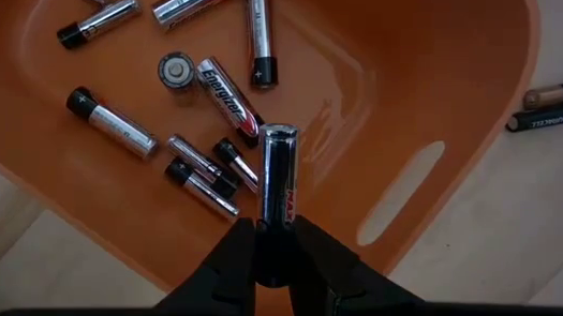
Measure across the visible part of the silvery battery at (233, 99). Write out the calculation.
Actual size ≈ 1.4 cm
Edge pixels: (220, 110), (242, 93)
Size in the image = √((242 − 220)² + (110 − 93)²) = 28 px
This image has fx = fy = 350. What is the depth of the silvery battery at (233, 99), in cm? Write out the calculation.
Distance from the camera = focal length × actual size ÷ size in the image = 350 × 1.4 ÷ 28 = 17.5 cm
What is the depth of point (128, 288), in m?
0.19
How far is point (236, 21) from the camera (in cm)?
17.8
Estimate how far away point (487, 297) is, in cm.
19.3
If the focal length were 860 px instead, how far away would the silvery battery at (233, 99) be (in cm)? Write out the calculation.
Distance from the camera = focal length × actual size ÷ size in the image = 860 × 1.4 ÷ 28 = 43.0 cm
